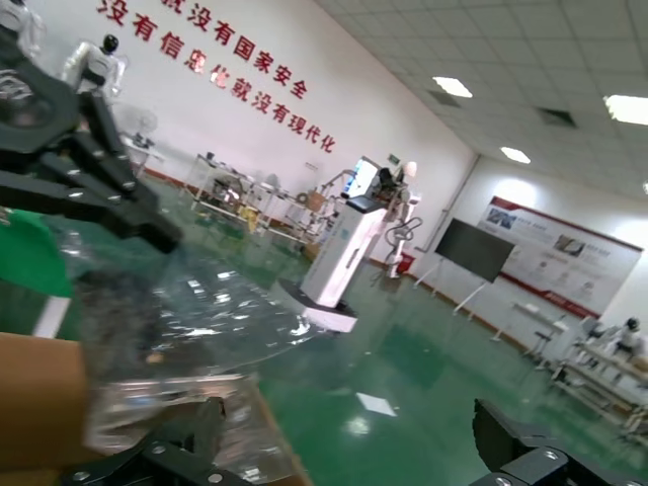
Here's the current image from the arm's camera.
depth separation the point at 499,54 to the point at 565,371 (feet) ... 4
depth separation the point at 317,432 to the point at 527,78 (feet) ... 9
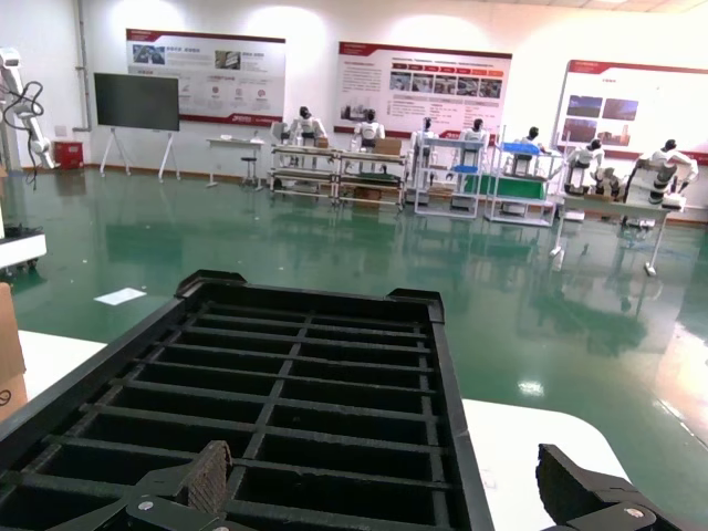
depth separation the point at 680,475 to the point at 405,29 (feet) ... 15
